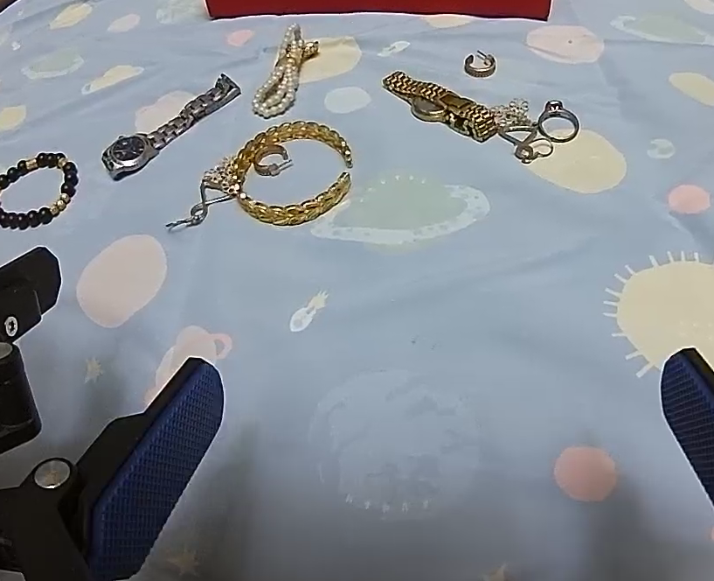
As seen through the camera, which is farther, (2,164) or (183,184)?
(2,164)

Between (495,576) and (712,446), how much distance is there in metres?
0.086

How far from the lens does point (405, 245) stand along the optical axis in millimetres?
212

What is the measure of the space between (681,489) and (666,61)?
24.3cm

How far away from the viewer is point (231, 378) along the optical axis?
0.190 meters

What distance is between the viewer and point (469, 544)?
148 millimetres

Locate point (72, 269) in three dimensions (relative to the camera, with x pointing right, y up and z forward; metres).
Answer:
(-0.134, 0.004, 0.229)

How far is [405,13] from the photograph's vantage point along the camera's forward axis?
31.1cm

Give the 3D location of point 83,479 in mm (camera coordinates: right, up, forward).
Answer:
(-44, -32, 75)

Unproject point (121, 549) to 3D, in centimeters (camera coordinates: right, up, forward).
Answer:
(-3.8, -4.2, 7.3)

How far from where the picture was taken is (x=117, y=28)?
363 millimetres

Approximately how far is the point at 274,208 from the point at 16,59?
334mm

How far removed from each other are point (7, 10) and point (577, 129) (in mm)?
593

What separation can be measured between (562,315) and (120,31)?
0.375 meters

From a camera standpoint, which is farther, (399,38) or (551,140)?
(399,38)

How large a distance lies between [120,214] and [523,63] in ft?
0.749

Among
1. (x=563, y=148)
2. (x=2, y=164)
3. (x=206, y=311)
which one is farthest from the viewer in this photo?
(x=2, y=164)

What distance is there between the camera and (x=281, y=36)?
31.2cm

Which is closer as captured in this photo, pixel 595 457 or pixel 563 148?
pixel 595 457

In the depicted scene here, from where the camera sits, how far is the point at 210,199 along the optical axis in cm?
24.1

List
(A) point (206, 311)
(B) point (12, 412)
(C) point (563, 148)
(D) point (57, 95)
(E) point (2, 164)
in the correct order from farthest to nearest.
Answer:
1. (D) point (57, 95)
2. (E) point (2, 164)
3. (C) point (563, 148)
4. (A) point (206, 311)
5. (B) point (12, 412)

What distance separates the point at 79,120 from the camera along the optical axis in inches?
11.64

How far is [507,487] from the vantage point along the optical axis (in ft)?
0.509
